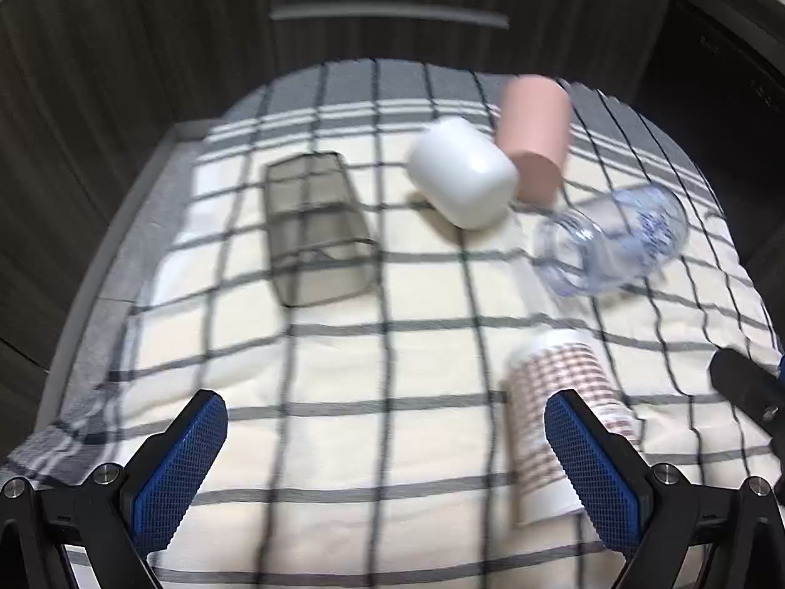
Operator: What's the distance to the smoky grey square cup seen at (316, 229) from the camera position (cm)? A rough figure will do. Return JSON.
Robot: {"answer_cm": 28}
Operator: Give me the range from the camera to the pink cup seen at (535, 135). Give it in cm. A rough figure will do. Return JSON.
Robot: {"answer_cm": 28}
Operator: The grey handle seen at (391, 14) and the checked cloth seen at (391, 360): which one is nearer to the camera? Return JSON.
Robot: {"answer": "checked cloth"}
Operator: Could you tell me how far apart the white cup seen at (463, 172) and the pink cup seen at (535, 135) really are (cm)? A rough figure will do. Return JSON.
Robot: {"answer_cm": 8}
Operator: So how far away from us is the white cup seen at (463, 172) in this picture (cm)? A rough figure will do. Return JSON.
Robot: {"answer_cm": 25}
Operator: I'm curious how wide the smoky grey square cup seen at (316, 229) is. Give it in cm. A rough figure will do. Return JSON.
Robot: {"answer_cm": 8}
